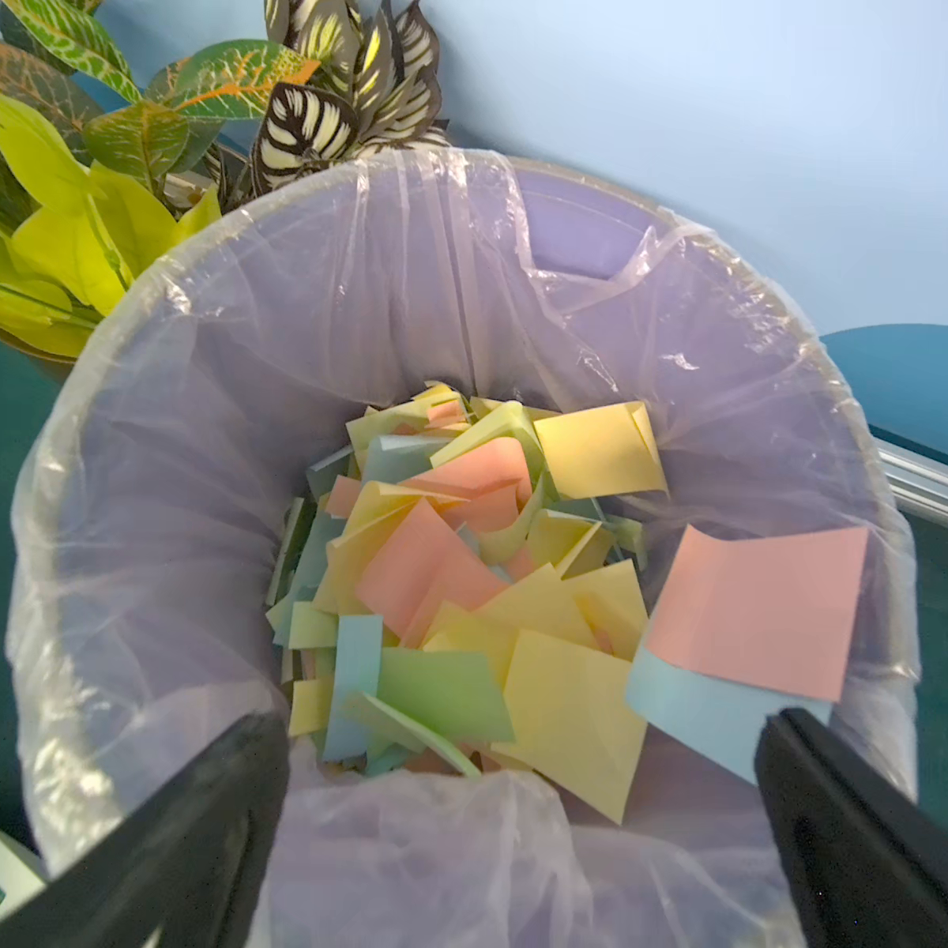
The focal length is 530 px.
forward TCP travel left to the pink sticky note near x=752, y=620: 0.07 meters
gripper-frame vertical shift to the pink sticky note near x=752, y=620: Down by 0.04 meters
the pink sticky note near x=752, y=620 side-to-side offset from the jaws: Right by 0.08 meters
